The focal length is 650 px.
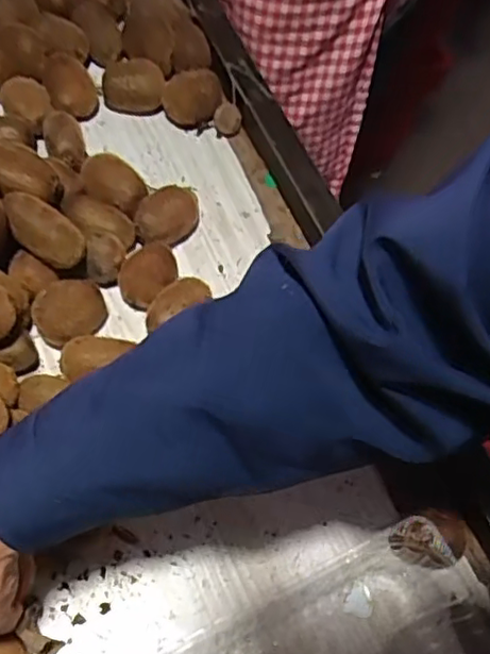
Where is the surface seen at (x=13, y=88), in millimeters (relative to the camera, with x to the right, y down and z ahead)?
(-225, -221, 669)

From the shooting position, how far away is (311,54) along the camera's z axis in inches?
29.20

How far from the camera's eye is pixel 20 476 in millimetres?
311

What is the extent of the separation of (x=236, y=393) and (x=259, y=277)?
6.3 cm

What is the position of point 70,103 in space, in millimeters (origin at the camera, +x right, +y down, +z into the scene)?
(-173, -211, 682)

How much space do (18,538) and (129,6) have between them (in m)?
0.602

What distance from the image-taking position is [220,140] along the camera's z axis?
703 millimetres

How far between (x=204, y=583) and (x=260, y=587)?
0.043 m

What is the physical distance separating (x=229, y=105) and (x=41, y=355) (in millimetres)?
321

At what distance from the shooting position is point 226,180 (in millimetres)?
681

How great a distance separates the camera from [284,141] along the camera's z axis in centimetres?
66.1

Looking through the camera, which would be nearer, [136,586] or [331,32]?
[136,586]

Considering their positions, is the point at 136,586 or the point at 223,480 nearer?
the point at 223,480

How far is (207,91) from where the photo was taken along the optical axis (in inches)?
27.40

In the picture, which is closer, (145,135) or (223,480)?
(223,480)

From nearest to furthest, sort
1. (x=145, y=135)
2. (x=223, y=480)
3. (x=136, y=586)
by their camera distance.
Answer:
(x=223, y=480) < (x=136, y=586) < (x=145, y=135)

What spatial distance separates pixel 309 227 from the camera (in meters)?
0.639

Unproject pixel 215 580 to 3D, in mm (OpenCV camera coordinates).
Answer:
(-23, 192, 466)

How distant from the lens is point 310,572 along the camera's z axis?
47.8 centimetres

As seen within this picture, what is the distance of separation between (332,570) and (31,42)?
0.581 m

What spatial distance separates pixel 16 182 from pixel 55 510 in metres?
0.340

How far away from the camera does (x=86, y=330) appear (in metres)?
0.547

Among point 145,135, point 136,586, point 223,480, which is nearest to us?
point 223,480
